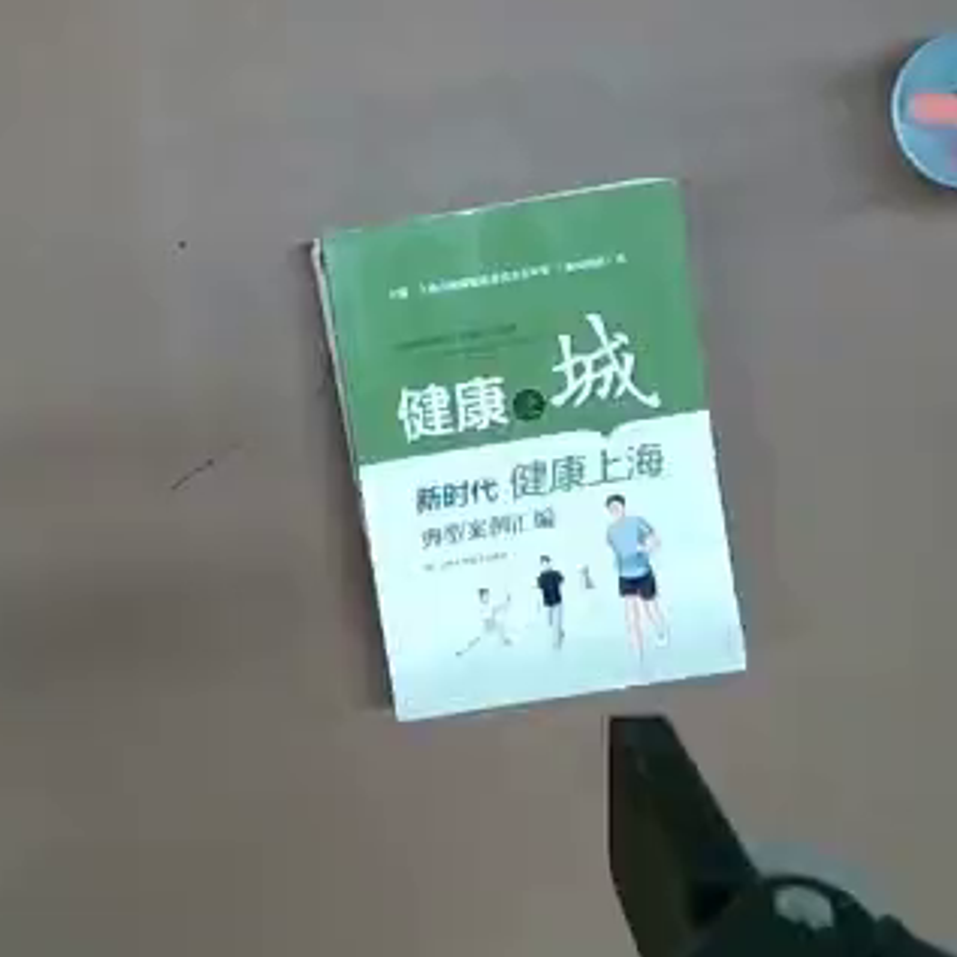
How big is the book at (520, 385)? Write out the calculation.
Actual span ≈ 24.0 cm
Opposite edges: (494, 205), (567, 695)
Span in pixels = √((567 - 494)² + (695 - 205)²) = 495 px
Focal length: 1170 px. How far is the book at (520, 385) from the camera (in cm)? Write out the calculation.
Distance = focal length · actual span / span in pixels = 1170 · 24.0 / 495 = 56.7 cm
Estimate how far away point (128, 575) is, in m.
0.598
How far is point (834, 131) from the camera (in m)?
0.608
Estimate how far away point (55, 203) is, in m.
0.594
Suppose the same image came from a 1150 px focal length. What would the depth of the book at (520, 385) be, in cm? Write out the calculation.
Distance = focal length · actual span / span in pixels = 1150 · 24.0 / 495 = 55.8 cm
